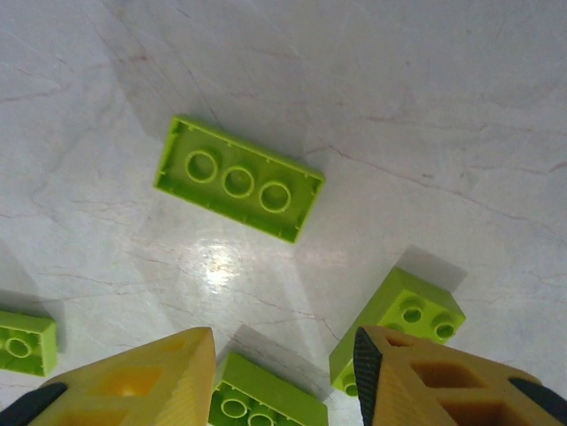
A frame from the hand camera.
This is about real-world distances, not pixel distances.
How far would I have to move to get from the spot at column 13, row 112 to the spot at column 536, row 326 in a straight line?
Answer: Around 26.1 centimeters.
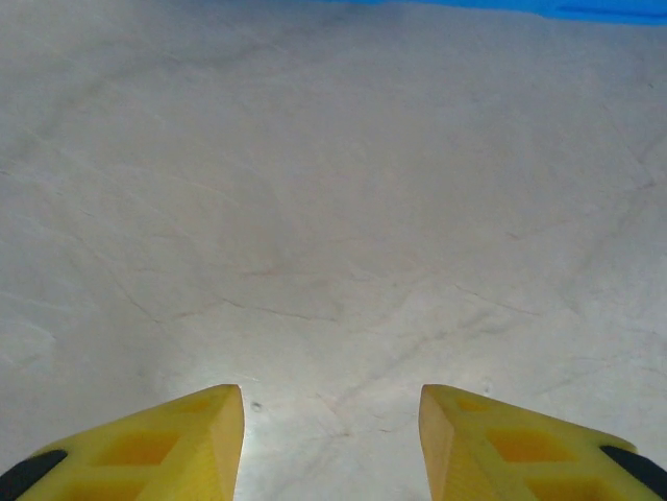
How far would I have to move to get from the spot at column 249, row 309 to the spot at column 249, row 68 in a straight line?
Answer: Around 12.0 centimeters.
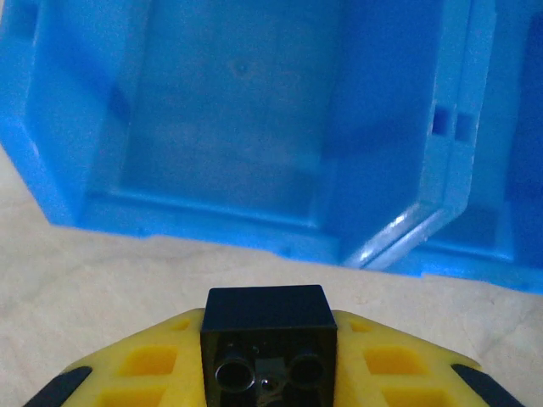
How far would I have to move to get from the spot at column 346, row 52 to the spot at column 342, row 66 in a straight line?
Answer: Around 0.9 centimeters.
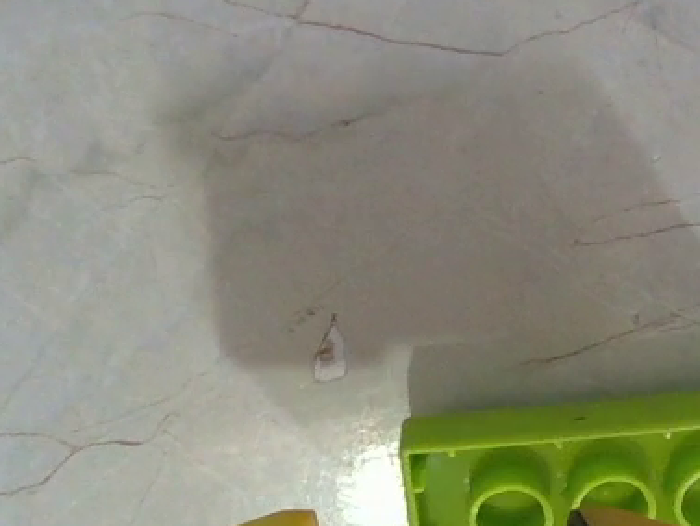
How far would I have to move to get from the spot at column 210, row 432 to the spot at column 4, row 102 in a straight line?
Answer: Around 6.2 centimeters.
